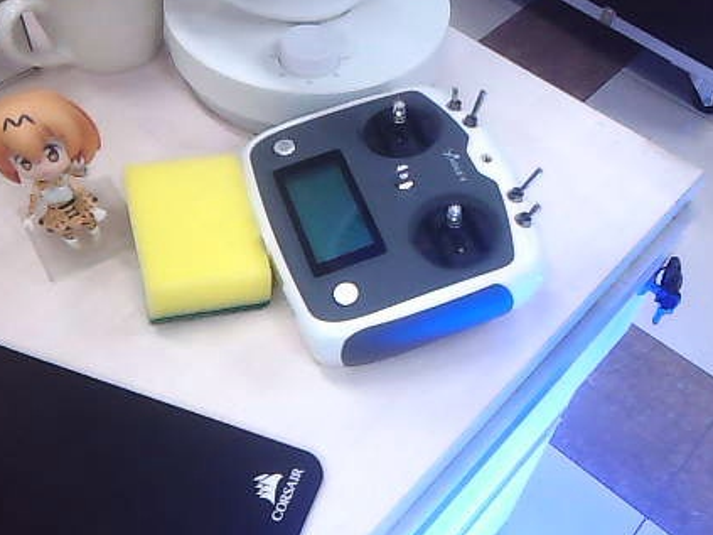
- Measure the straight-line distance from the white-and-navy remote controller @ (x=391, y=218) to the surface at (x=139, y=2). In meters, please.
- 0.254 m.
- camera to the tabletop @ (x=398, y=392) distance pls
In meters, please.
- 0.430 m.
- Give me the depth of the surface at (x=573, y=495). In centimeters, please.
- 118.8 cm.
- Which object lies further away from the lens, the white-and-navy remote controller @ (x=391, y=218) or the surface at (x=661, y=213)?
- The surface at (x=661, y=213).
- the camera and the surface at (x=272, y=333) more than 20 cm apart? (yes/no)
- Yes.
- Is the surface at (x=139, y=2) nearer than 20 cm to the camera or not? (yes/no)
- No.
